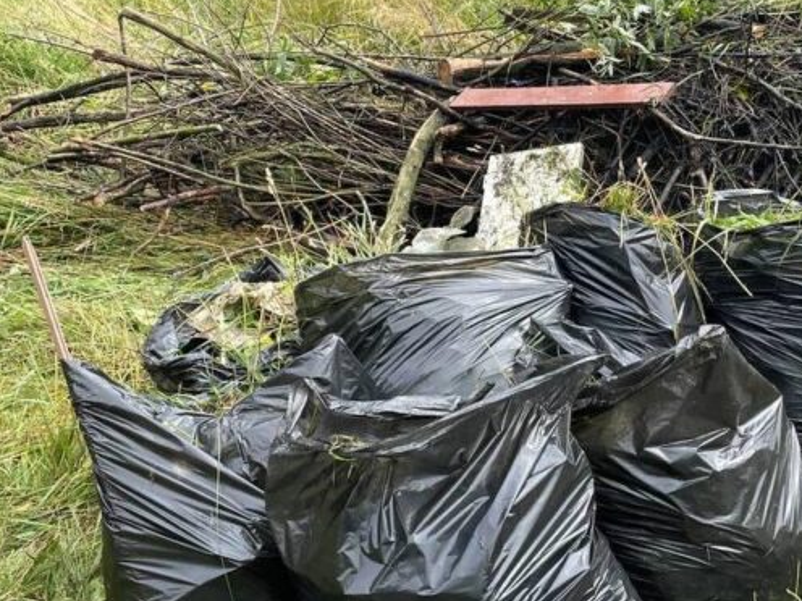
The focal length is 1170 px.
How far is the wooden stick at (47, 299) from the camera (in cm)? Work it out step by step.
Opposite edges: (24, 235), (66, 361)
Actual span ≈ 25.5 cm
Apparent span = √((66 − 24)² + (361 − 235)²) = 133 px
Depth = focal length × actual span / apparent span = 1170 × 25.5 / 133 = 224.3 cm
